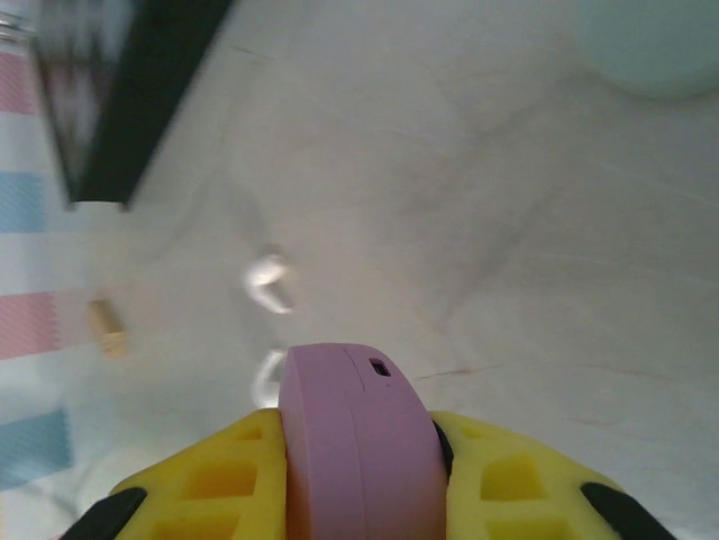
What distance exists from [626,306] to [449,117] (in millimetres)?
82

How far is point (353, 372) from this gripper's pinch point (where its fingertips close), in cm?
2.1

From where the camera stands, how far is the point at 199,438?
311 mm

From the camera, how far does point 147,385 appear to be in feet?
1.222

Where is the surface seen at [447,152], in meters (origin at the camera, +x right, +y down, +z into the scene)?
(0.033, -0.042, 0.155)

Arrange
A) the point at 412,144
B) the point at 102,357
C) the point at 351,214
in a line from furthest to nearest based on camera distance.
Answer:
the point at 102,357, the point at 351,214, the point at 412,144

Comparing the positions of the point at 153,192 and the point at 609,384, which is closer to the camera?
the point at 609,384

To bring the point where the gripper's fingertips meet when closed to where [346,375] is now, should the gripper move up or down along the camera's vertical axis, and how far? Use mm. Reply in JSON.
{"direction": "up", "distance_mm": 17}

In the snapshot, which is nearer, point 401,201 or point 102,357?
point 401,201

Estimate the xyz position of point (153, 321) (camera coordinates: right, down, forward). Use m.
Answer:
(-0.161, 0.040, 0.351)

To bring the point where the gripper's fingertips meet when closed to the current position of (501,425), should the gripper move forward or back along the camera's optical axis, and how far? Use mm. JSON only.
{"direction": "forward", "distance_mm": 56}

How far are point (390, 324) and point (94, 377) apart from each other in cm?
43.2

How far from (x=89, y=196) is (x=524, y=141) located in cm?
33.5

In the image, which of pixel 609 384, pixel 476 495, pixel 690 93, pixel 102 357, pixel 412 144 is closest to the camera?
pixel 476 495

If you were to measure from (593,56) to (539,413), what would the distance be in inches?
4.02

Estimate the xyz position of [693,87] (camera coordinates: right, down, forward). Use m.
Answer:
(0.075, -0.041, 0.097)

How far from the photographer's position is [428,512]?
6.1 centimetres

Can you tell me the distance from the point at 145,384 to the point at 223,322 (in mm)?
154

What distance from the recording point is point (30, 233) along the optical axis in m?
0.638

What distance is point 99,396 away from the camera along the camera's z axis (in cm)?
47.4

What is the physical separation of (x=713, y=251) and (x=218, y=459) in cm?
12.0

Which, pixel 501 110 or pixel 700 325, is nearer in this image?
pixel 700 325

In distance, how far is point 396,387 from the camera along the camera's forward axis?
0.078 metres

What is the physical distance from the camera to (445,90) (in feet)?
0.504

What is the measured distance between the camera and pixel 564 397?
0.134 metres

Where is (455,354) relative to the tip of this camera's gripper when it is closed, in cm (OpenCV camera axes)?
(3.5, -0.5, 6.6)

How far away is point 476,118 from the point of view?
0.480 feet
